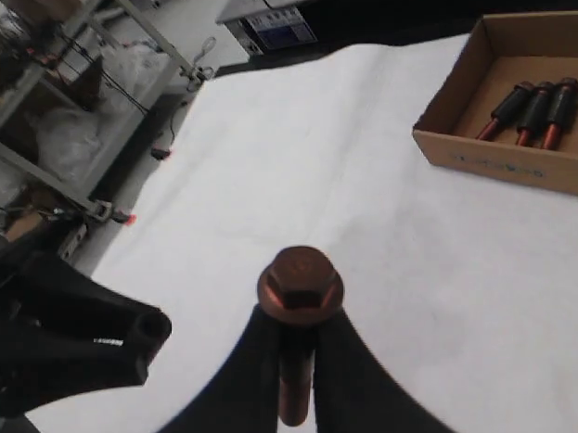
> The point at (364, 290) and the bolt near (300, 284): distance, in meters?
0.343 m
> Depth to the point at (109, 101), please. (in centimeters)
258.9 cm
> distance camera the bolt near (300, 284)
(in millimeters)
94 mm
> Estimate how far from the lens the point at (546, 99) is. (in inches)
15.5 in
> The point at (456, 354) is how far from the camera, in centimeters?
35.1 cm
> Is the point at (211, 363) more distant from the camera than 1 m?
no
